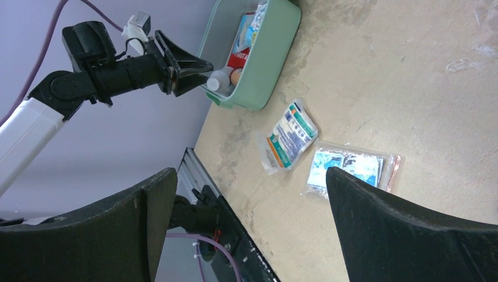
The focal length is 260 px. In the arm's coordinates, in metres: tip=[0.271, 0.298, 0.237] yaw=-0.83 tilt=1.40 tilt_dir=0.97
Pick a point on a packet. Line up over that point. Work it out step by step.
Packet: pixel (282, 146)
Where the gripper would land: (416, 205)
Offset right in the image: about -0.187 m
Offset up in the image: about 0.125 m
Image right, in the arm's axes = (cos(yaw), sin(yaw)) = (cos(-0.83), sin(-0.83)) = (0.675, -0.738)
Image up, in the arm's axes = (-sin(yaw), cos(yaw)) = (0.738, 0.675)
Move = offset right * image right + offset up * image up = -0.187 * (0.675, -0.738) + 0.125 * (0.738, 0.675) = (-0.034, 0.222) m
New position = tip + move = (0.271, 0.298) + (-0.034, 0.222) = (0.237, 0.520) m
Length of the move = sqrt((-0.034)^2 + 0.222^2) = 0.225 m
Lined up to begin with (within 0.02 m)? 0.225 >= 0.02, so no
